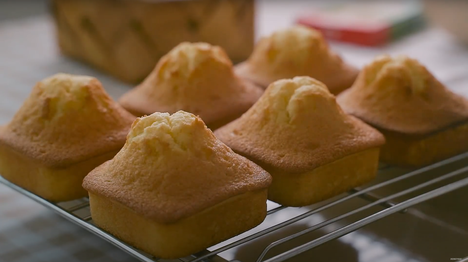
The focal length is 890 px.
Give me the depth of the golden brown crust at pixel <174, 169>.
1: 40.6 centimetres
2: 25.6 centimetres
1

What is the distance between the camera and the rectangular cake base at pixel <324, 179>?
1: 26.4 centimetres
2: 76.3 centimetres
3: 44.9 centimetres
3

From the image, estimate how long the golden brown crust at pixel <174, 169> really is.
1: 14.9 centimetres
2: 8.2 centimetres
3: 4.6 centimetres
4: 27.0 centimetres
2

